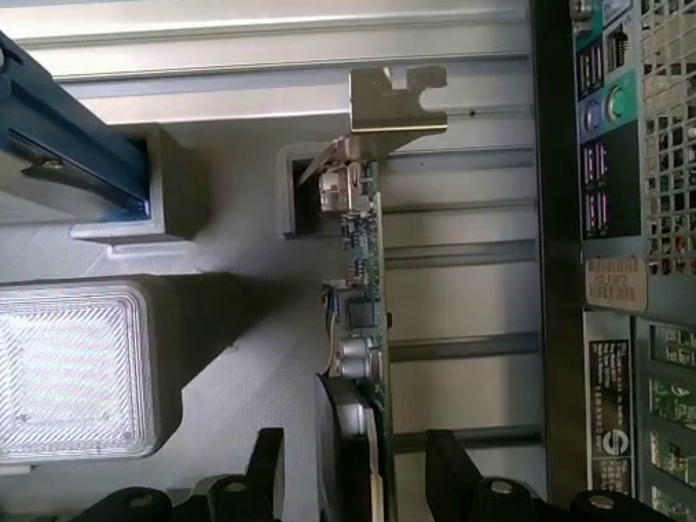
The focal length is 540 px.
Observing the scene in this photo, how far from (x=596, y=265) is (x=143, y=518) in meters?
0.178

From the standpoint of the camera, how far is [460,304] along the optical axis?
0.232 m

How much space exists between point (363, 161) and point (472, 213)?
102 mm

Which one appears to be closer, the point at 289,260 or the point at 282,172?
the point at 282,172

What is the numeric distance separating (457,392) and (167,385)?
0.169 meters

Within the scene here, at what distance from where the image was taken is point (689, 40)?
0.511 feet

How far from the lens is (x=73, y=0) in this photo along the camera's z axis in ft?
0.738

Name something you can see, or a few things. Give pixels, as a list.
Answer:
- grey holder tray (226,360)

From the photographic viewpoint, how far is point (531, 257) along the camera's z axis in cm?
23.4

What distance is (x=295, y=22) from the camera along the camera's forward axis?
230mm

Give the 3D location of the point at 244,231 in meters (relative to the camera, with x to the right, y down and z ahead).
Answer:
(-0.043, -0.012, 0.223)

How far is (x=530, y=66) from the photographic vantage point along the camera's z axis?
0.776 feet

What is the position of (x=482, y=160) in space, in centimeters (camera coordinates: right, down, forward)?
(5.6, -4.3, 23.4)

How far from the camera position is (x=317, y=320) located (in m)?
0.224

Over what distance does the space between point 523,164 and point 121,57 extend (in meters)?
0.176

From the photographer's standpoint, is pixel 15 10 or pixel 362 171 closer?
pixel 362 171

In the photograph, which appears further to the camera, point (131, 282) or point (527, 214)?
point (527, 214)

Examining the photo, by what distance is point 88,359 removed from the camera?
7.8 cm
